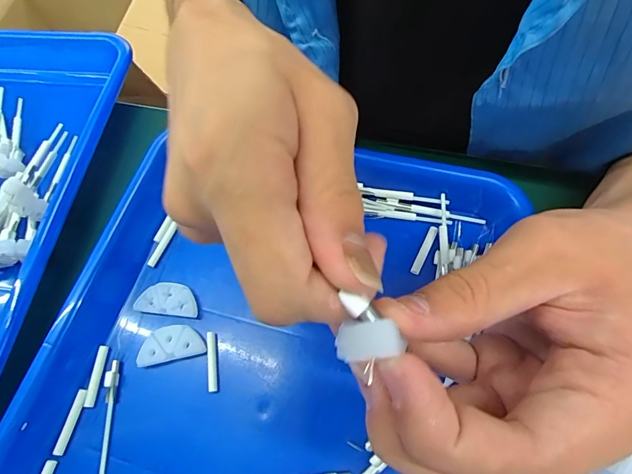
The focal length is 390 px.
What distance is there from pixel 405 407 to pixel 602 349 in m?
0.06

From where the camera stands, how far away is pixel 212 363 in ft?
0.74

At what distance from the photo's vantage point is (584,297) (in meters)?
0.12

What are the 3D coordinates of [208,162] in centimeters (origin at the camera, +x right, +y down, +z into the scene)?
(-3.0, -2.0, 10.6)

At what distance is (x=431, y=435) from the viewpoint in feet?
0.30

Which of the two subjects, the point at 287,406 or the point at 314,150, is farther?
the point at 287,406

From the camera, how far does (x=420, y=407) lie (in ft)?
0.31

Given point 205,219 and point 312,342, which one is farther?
point 312,342

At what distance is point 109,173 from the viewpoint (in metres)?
0.29

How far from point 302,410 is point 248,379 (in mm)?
36

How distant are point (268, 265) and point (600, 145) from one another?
22.7 centimetres

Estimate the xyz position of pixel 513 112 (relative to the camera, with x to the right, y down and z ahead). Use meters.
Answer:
(0.107, -0.067, 0.209)

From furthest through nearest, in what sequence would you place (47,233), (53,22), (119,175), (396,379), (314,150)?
(53,22) → (119,175) → (47,233) → (314,150) → (396,379)

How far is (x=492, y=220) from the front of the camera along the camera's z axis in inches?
9.50

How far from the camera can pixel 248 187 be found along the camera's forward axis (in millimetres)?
105

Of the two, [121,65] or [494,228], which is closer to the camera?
[494,228]

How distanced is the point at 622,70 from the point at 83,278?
0.958 ft

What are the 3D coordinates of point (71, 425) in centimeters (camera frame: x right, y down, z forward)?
(-13.7, 10.5, 21.7)

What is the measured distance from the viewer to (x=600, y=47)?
167mm

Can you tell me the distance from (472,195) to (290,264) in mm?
182

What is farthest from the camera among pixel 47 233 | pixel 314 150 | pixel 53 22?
pixel 53 22

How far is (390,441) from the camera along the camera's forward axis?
0.10 m

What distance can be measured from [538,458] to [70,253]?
11.11 inches
